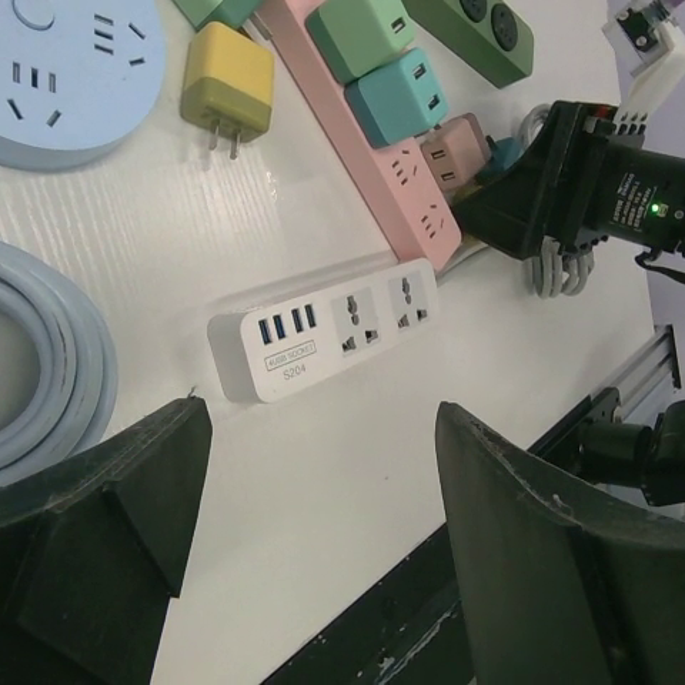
[request] If the robot picked up the white power strip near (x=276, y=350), which way would it have to carry it in the image to reach the teal plug near (x=398, y=103), down or up?
[reply] Up
[request] To bring the teal plug near (x=398, y=103) into line with the stationary gripper, toward which side of the picture should it be moved?
[reply] Left
[request] Is the round blue socket hub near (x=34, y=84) left or right of the fingertips from this viewpoint?
[reply] Left
